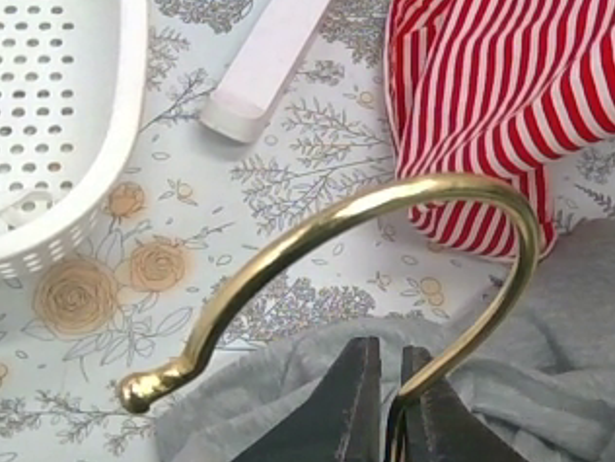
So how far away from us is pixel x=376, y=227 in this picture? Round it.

roughly 41cm

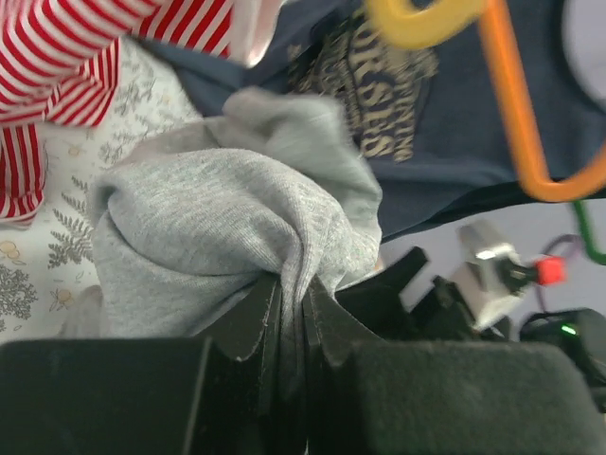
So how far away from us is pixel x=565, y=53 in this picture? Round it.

roughly 33cm

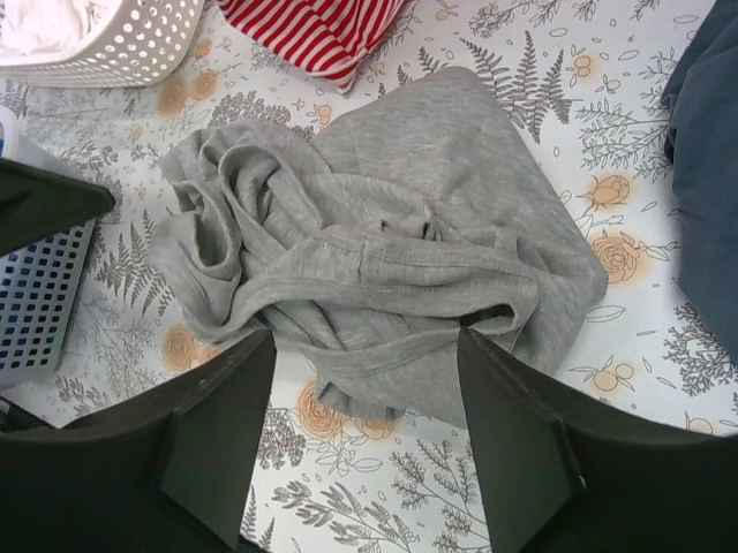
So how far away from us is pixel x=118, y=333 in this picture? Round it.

roughly 42cm

